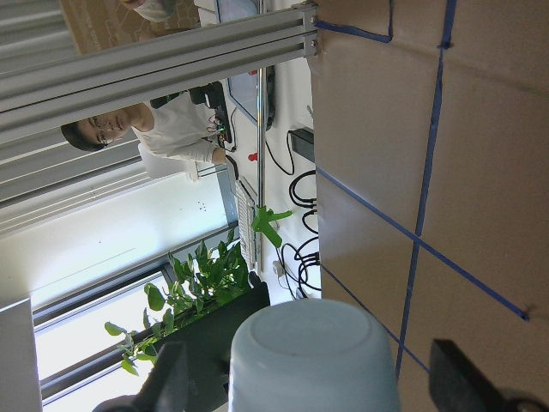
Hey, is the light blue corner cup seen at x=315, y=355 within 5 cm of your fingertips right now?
Yes
